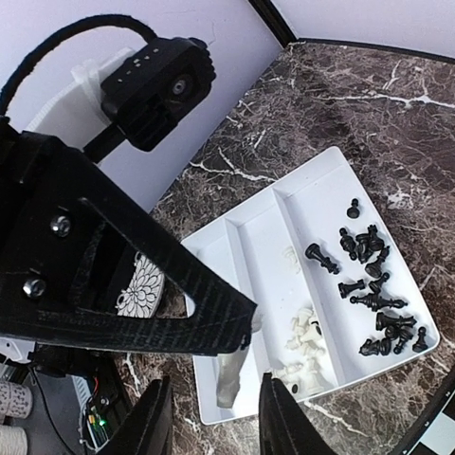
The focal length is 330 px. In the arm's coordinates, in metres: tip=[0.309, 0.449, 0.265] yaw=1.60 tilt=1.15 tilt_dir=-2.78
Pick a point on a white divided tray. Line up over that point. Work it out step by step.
White divided tray: pixel (254, 245)
Where the gripper would land: (369, 399)
Error right in the picture ≈ -0.117 m
Error up in the picture ≈ 0.218 m
Picture right, in the arm's axes = (cos(yaw), sin(yaw)) = (cos(1.60), sin(1.60)) = (-0.029, 1.000)
Picture up, in the arm's axes = (-sin(yaw), cos(yaw)) = (-1.000, -0.029)
Move = error right × picture right + error up × picture up = -0.117 × (-0.029, 1.000) + 0.218 × (-1.000, -0.029) = (-0.215, -0.123) m
Goal = tip + move = (0.309, 0.449) + (-0.215, -0.123) = (0.094, 0.326) m
Distance to move = √((-0.215)² + (-0.123)²) = 0.248 m
Lined up before moving (within 0.02 m)? 0.248 ≥ 0.02, so no
